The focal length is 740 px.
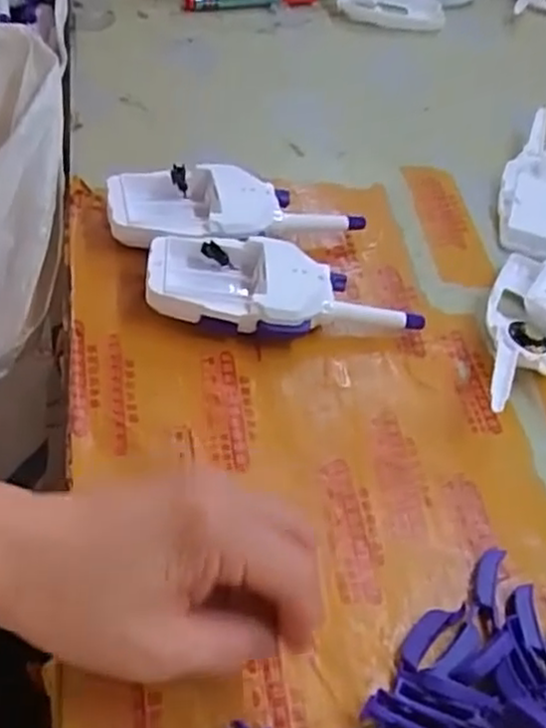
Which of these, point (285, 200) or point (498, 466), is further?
point (285, 200)

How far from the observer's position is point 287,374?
1.435 ft

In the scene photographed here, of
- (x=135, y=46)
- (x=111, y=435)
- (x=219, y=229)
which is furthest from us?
(x=135, y=46)

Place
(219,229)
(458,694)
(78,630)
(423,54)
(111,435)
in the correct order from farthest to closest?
(423,54), (219,229), (111,435), (458,694), (78,630)

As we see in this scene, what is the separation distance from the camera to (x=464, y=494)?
400 mm

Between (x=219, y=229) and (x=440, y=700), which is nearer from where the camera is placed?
(x=440, y=700)

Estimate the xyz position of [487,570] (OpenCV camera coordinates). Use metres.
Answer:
(0.107, 0.102, 0.368)

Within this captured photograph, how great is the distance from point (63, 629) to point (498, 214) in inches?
17.19

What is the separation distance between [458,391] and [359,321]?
0.074 m

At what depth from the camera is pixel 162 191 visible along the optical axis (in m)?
0.489

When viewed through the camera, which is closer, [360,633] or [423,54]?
[360,633]

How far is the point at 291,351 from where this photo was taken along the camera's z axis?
451mm

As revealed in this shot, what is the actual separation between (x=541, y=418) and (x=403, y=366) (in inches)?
3.41

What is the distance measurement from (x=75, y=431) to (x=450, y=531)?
0.663 feet

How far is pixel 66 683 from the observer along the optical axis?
0.308 metres

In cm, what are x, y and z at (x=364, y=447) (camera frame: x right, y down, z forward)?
(5.0, 4.6, 40.8)

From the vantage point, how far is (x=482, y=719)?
1.010 ft

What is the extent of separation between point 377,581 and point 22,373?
314 millimetres

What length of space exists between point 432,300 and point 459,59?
0.359 meters

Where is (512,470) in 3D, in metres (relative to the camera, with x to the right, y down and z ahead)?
(0.134, 0.060, 0.414)

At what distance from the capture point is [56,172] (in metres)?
0.496

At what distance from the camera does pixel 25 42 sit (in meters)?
0.494

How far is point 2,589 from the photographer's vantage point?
0.799ft
